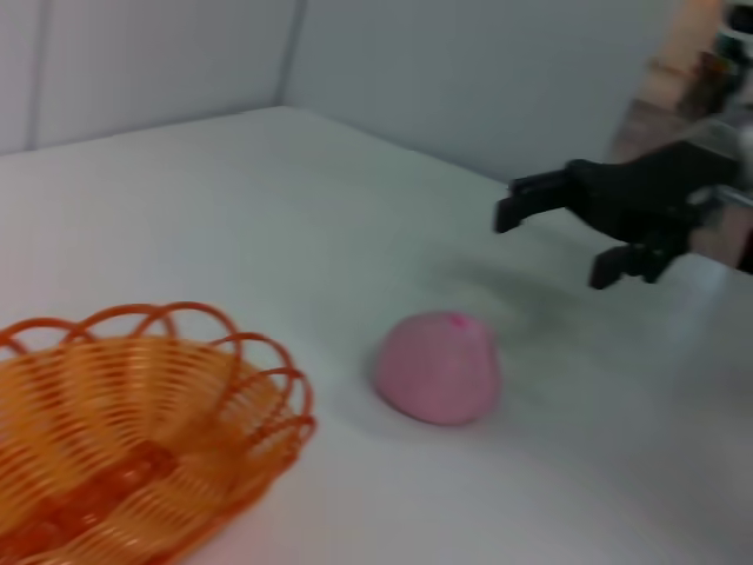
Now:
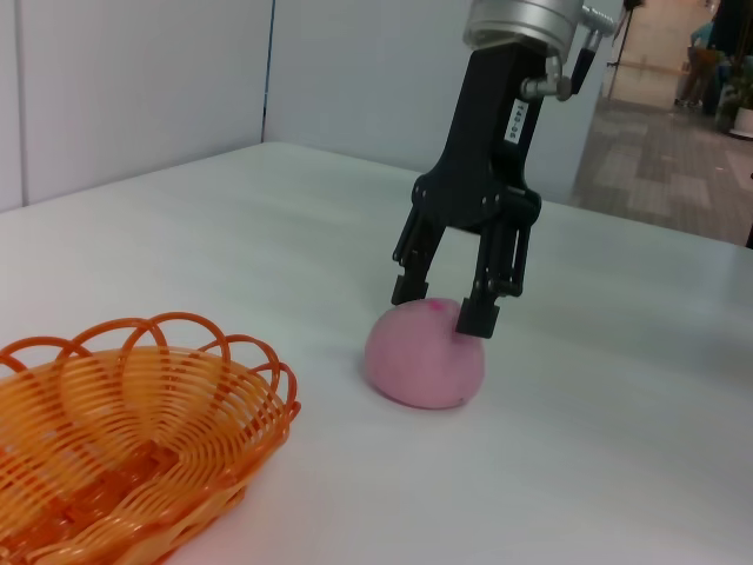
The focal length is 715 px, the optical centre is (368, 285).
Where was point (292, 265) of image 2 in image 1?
[302, 248]
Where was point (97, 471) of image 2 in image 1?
[92, 469]
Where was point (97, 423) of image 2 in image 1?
[96, 414]
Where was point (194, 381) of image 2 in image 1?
[201, 377]
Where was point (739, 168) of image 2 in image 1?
hidden
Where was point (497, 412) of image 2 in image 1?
[507, 438]
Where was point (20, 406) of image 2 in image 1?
[17, 392]
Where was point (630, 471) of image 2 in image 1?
[639, 517]
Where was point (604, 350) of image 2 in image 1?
[615, 377]
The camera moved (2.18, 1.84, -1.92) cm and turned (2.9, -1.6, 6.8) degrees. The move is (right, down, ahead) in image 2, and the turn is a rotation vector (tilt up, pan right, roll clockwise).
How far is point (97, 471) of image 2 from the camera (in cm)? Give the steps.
In image 1: (92, 469)
Lens distortion: small
Corrected for the turn = (92, 469) rotated by (-2.9, 1.6, -6.8) degrees = (136, 537)
Shift in y = 537 − 471 = 66 px
Pixels from centre = 537 − 285 = 252 px
Depth = (focal length × move down − pixels from centre × move ahead) / shift = (715 × 1.84 − 252 × (-1.92)) / 66 = (1315.6 − (-483.84)) / 66 = 1799.44 / 66 = 27.3 cm
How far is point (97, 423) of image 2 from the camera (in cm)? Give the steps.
In image 1: (96, 414)
Lens distortion: small
Corrected for the turn = (96, 414) rotated by (-2.9, 1.6, -6.8) degrees = (135, 481)
Shift in y = 481 − 423 = 58 px
Pixels from centre = 481 − 285 = 196 px
Depth = (focal length × move down − pixels from centre × move ahead) / shift = (715 × 1.84 − 196 × (-1.92)) / 58 = (1315.6 − (-376.32)) / 58 = 1691.92 / 58 = 29.2 cm
